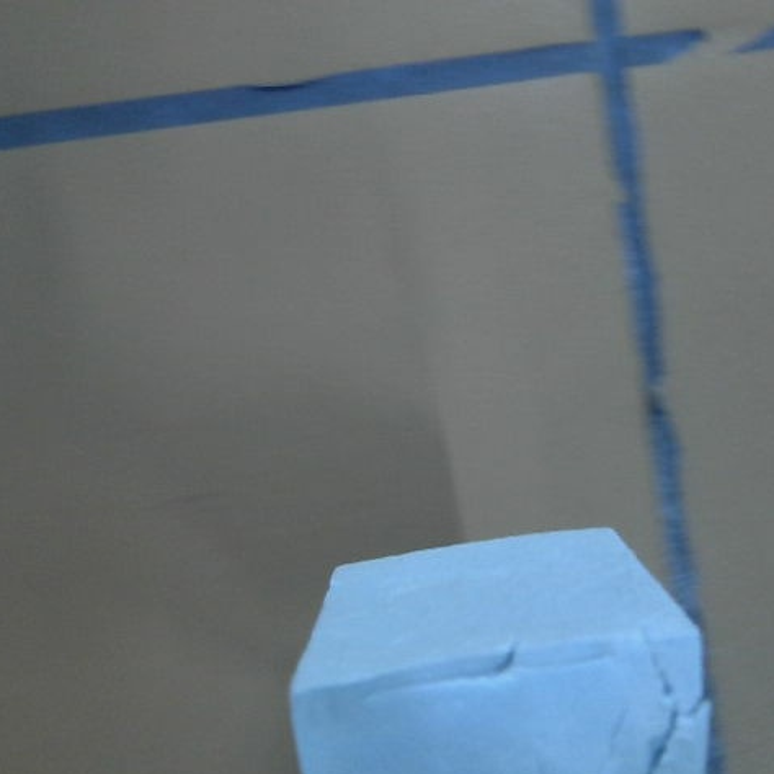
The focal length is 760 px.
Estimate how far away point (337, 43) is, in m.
0.232
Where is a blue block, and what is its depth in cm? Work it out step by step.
Pixel: (521, 660)
Edge pixels: (302, 656), (701, 656)
Apparent size = 701 - 302 = 399 px
Actual size ≈ 6.2 cm
Depth = focal length * actual size / apparent size = 760 * 6.2 / 399 = 11.8 cm
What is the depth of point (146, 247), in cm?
22.5
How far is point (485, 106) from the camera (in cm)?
23.5
